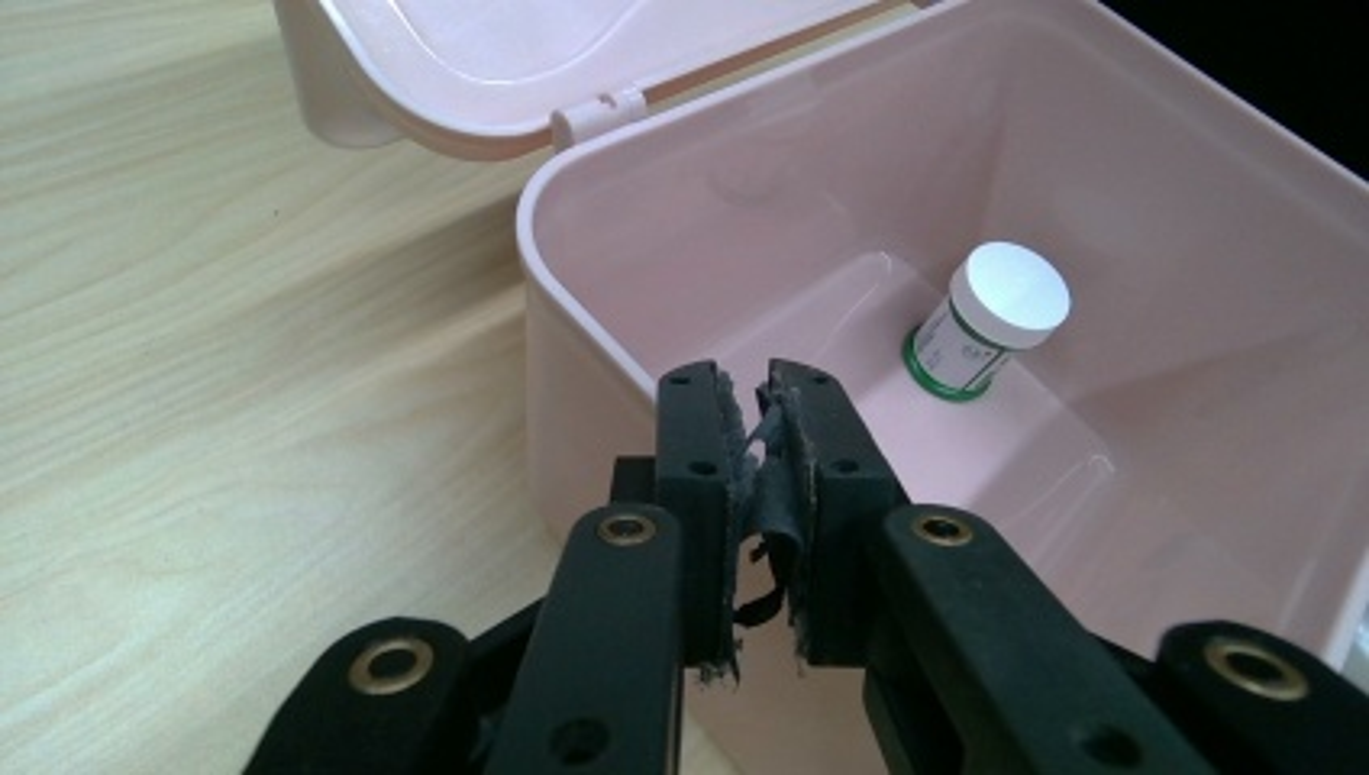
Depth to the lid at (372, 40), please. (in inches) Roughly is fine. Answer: 7 in
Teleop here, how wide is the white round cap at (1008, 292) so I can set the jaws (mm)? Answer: 38 mm
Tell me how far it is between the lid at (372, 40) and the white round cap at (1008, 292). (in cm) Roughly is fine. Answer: 21 cm
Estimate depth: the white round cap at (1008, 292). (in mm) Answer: 248 mm
